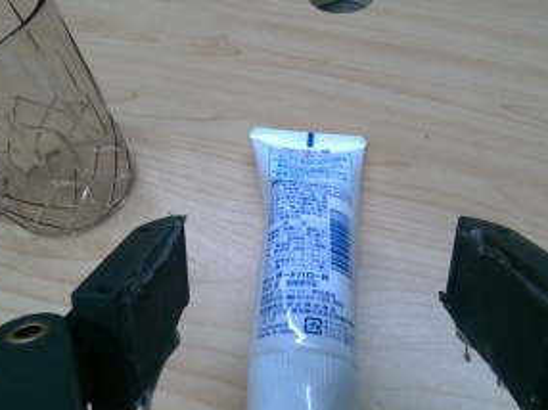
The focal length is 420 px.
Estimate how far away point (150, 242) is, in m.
0.088
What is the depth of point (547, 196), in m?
0.207
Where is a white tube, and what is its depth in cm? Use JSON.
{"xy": [307, 278], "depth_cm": 15.1}
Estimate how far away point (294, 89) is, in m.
0.264
